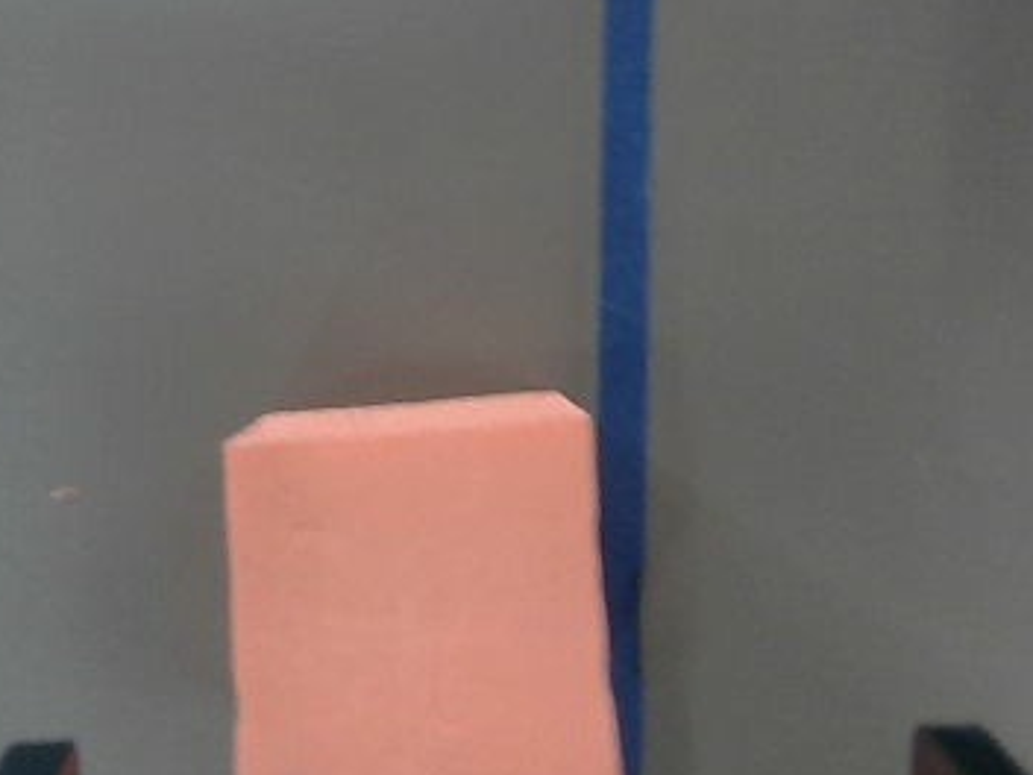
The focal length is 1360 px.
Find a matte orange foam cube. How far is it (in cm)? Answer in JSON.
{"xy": [415, 544], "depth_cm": 21.2}
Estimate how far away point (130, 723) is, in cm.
27.2
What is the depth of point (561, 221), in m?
0.271
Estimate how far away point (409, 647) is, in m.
0.212
